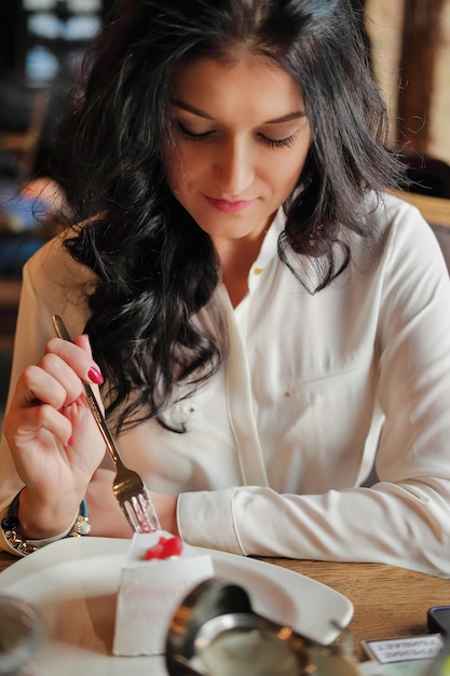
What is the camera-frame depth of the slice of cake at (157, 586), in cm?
83.1
